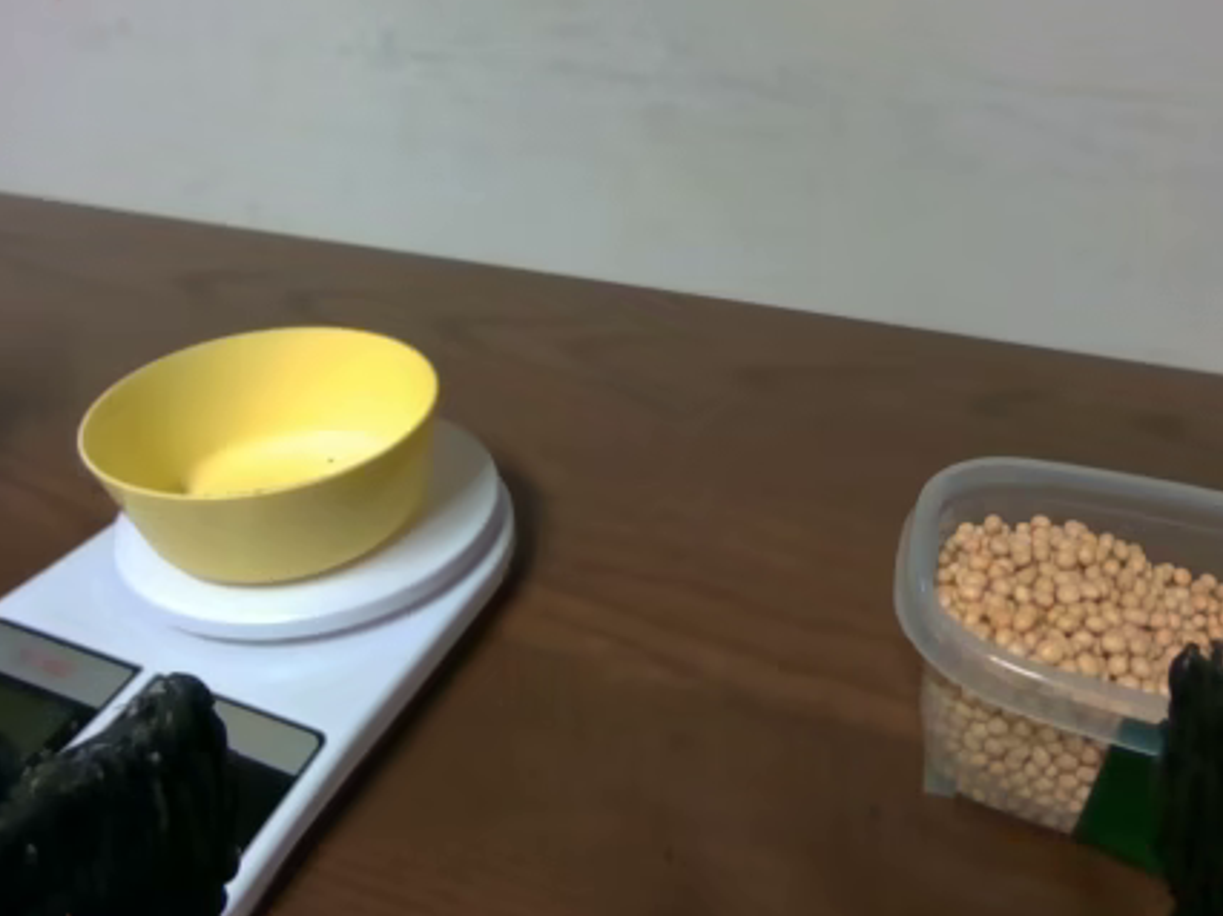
**Fingers open to 75mm. Is the pale yellow bowl at pixel x=256, y=443 too wide for them? (yes/no)**
Yes

**How do I get the white scale at pixel x=314, y=653 to the location of the pale yellow bowl at pixel x=256, y=443? Answer in camera directions: left/right, up/down, forward/back.**
47mm left; 69mm up; 61mm forward

